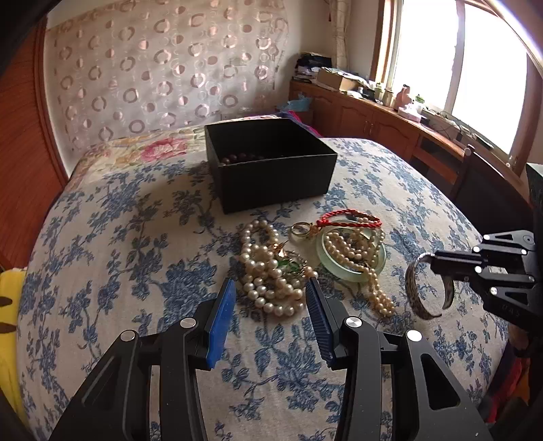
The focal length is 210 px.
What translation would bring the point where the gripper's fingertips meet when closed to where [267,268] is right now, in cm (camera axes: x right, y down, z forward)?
(-0.2, -0.5, 3.0)

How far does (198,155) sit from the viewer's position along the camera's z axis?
0.300 m

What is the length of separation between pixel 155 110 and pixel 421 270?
2123mm

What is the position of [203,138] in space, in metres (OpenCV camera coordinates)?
(-0.379, -0.520, 1.048)

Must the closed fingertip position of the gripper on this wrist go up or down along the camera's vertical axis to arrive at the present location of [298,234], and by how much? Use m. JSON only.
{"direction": "up", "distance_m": 0.031}

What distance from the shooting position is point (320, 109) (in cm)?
163.5

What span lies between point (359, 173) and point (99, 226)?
371mm

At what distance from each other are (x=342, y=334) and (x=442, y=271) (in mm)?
141

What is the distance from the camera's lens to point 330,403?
9.9cm

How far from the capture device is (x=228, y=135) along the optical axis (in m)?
0.264

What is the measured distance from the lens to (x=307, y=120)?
174.6 centimetres

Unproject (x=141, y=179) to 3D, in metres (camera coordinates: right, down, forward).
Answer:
(-0.187, -0.074, 0.253)

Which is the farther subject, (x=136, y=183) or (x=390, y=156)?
(x=390, y=156)

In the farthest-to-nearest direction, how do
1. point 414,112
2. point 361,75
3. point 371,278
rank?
point 361,75 → point 414,112 → point 371,278

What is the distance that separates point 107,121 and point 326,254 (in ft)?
7.093

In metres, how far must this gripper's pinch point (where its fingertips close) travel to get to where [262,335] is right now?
0.039

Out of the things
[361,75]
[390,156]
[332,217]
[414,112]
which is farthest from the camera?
[361,75]

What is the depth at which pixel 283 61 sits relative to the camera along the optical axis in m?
1.624

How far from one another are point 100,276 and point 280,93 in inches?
91.03

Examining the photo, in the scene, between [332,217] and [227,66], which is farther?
[227,66]

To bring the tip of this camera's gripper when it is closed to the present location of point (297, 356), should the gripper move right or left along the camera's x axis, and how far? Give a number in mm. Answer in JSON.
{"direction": "right", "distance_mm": 18}

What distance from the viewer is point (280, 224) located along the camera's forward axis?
0.209 metres

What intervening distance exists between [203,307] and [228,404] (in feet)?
0.247

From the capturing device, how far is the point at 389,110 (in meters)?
1.131

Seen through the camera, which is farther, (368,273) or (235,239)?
(235,239)

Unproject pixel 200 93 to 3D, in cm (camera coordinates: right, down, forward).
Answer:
(-66.8, -129.9, 157.4)

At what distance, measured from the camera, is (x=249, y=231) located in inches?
7.61
